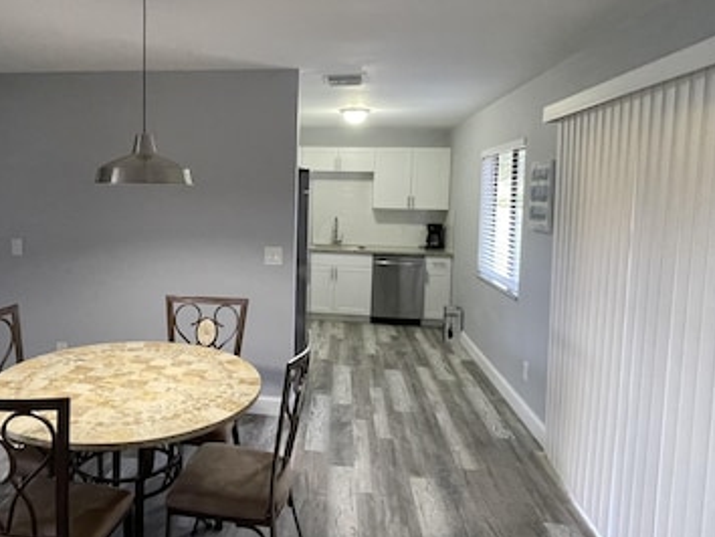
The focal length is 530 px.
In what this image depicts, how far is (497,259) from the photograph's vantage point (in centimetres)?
478

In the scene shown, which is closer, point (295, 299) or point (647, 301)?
point (647, 301)

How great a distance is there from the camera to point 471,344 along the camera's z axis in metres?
5.51

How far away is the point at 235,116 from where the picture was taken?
3500 millimetres

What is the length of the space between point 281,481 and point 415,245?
5.11 meters

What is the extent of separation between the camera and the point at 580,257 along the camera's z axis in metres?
2.90

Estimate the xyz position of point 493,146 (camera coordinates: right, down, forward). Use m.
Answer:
(1.13, -1.08, 4.75)

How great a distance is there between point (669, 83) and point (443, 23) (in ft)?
3.18

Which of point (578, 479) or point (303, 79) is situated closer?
point (578, 479)

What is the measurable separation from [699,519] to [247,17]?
2.58m

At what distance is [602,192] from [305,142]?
15.1ft

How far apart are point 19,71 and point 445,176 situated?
4.75 metres

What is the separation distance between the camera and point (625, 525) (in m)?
2.49

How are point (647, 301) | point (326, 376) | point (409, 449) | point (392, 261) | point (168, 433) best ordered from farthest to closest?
1. point (392, 261)
2. point (326, 376)
3. point (409, 449)
4. point (647, 301)
5. point (168, 433)

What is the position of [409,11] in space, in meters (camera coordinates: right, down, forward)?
(0.21, -1.15, 2.33)

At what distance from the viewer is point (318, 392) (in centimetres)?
430

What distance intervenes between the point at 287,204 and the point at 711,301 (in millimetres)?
2379

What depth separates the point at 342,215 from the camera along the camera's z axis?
689 centimetres

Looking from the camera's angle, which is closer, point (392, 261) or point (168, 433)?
point (168, 433)

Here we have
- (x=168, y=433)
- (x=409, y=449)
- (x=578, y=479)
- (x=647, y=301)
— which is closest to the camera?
(x=168, y=433)

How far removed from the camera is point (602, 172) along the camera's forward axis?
2657 millimetres

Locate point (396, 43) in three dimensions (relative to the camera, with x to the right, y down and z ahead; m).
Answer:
(0.20, -1.23, 2.85)

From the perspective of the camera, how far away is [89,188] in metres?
3.53
